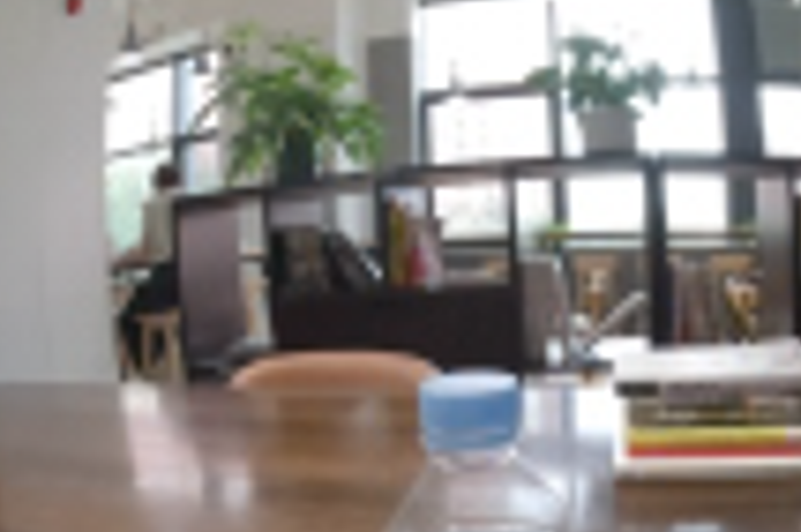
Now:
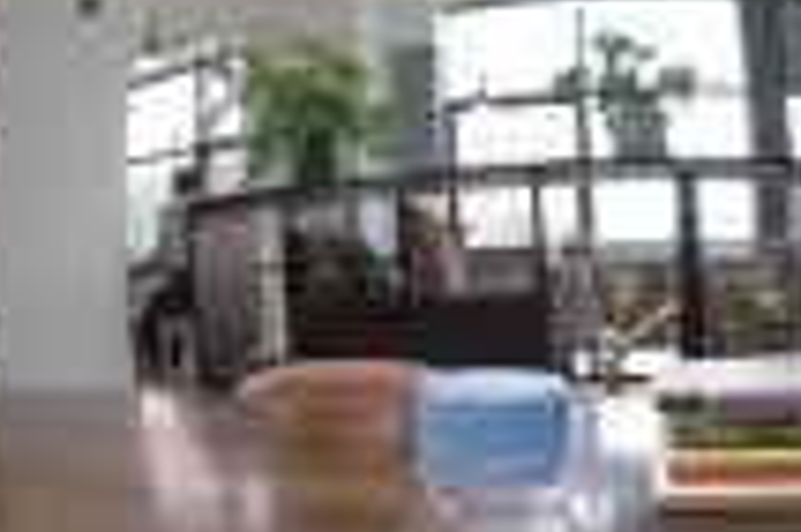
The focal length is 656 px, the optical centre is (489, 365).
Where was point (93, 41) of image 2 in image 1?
[76, 39]
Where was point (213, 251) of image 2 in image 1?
[197, 245]
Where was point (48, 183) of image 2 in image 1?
[33, 181]
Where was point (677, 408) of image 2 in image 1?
[635, 392]
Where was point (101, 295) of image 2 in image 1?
[85, 290]
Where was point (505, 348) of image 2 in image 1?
[479, 341]
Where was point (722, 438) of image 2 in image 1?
[674, 418]
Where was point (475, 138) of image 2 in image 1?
[449, 129]
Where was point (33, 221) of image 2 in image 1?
[18, 218]
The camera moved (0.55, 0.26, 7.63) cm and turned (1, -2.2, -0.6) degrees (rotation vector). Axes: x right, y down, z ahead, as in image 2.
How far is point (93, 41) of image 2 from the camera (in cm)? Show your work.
In image 1: (76, 39)
Lens distortion: too large to triangulate
Depth ≈ 255.2 cm
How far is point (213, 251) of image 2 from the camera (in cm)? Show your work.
In image 1: (197, 245)
Lens distortion: too large to triangulate
Depth ≈ 199.3 cm
